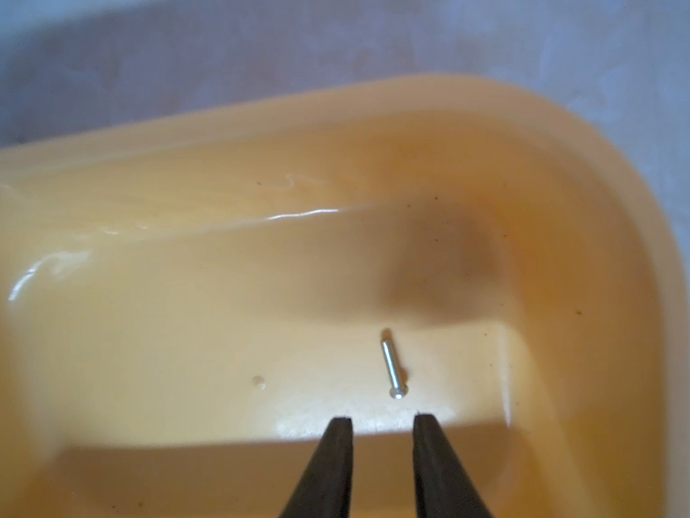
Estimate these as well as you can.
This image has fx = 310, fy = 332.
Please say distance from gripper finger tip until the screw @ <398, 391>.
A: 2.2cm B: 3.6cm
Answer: B
